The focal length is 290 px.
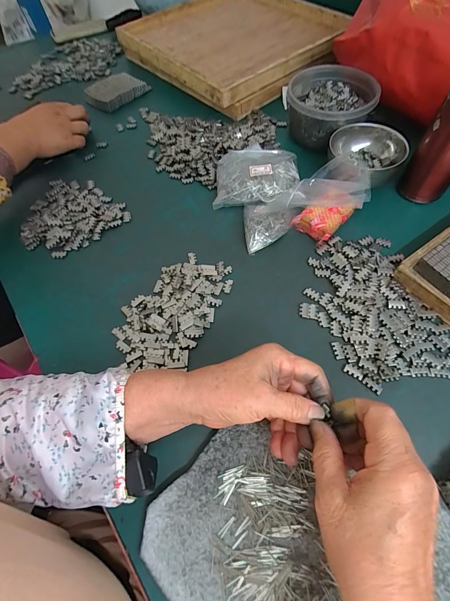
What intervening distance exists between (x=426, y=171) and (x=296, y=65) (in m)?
0.370

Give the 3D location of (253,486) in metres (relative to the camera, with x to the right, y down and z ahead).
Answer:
(0.026, 0.169, 0.268)

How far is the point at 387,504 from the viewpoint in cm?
17.2

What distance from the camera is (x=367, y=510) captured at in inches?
6.90

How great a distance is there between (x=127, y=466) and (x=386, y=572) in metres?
0.186

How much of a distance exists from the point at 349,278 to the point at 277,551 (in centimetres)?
29.6

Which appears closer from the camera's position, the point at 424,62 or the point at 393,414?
the point at 393,414

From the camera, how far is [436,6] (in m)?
0.411

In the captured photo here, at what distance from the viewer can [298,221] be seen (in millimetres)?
423

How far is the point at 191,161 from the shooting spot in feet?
1.657

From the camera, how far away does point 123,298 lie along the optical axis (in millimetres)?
385

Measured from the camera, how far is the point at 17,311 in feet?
1.281

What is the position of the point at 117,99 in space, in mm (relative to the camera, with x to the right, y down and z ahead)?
(-232, -432, 632)

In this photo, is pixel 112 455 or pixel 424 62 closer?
pixel 112 455

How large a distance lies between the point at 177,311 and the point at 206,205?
0.653 feet

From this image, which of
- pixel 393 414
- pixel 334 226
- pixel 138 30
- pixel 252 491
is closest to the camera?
pixel 393 414

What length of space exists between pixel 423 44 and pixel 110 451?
63.4cm

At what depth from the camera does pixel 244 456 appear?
11.15 inches

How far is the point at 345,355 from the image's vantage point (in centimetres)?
33.2

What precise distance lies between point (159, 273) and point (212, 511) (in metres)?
0.280

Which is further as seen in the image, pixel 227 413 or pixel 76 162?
pixel 76 162

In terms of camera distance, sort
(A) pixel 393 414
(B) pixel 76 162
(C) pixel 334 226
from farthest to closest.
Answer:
(B) pixel 76 162 > (C) pixel 334 226 > (A) pixel 393 414

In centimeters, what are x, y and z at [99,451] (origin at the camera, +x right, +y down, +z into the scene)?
(-10.4, 12.5, 24.4)
